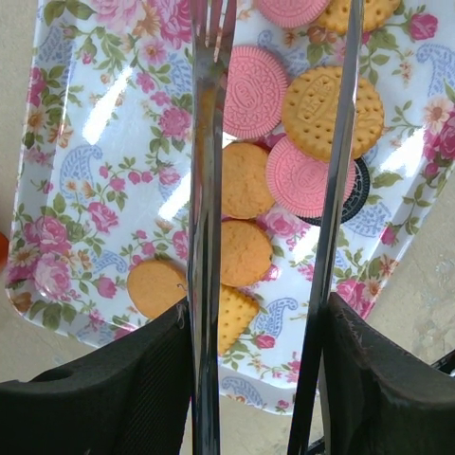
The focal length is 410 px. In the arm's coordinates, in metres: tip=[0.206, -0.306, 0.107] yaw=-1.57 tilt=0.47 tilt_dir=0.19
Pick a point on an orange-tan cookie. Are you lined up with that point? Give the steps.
Orange-tan cookie: pixel (245, 241)
Where the gripper would land: (289, 218)
Offset right in the picture ~ -0.024 m
Offset up in the picture ~ -0.012 m
Picture right, in the arm's axes = (cos(yaw), sin(yaw)) = (cos(-1.57), sin(-1.57)) = (0.001, -1.000)
Picture up, in the arm's axes = (-sin(yaw), cos(yaw)) = (1.000, 0.001)
Move = offset right * picture right + offset up * picture up = -0.024 * (0.001, -1.000) + (-0.012) * (1.000, 0.001) = (-0.012, 0.024) m
Target = tip + move = (0.206, -0.306) + (-0.012, 0.024) = (0.194, -0.282) m
Distance to move = sqrt((-0.012)**2 + 0.024**2) = 0.027 m
Lined up (within 0.02 m)? 0.027 >= 0.02, so no
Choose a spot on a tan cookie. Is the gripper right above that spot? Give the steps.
Tan cookie: pixel (247, 201)
Where the gripper would land: (289, 218)
Offset right in the picture ~ -0.022 m
Offset up in the picture ~ 0.012 m
Picture right, in the arm's axes = (cos(yaw), sin(yaw)) = (cos(-1.57), sin(-1.57)) = (0.001, -1.000)
Picture up, in the arm's axes = (-sin(yaw), cos(yaw)) = (1.000, 0.001)
Move = offset right * picture right + offset up * picture up = -0.022 * (0.001, -1.000) + 0.012 * (1.000, 0.001) = (0.012, 0.022) m
Target = tip + move = (0.206, -0.306) + (0.012, 0.022) = (0.218, -0.284) m
Distance to move = sqrt(0.012**2 + 0.022**2) = 0.025 m
Lined up (within 0.02 m)? 0.025 >= 0.02, so no
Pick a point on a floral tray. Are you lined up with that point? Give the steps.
Floral tray: pixel (105, 152)
Where the gripper would land: (289, 218)
Offset right in the picture ~ -0.103 m
Offset up in the picture ~ 0.036 m
Picture right, in the arm's axes = (cos(yaw), sin(yaw)) = (cos(-1.57), sin(-1.57)) = (0.001, -1.000)
Picture up, in the arm's axes = (-sin(yaw), cos(yaw)) = (1.000, 0.001)
Move = offset right * picture right + offset up * picture up = -0.103 * (0.001, -1.000) + 0.036 * (1.000, 0.001) = (0.036, 0.103) m
Target = tip + move = (0.206, -0.306) + (0.036, 0.103) = (0.242, -0.203) m
Distance to move = sqrt(0.036**2 + 0.103**2) = 0.109 m
Lined up (within 0.02 m)? 0.109 >= 0.02, so no
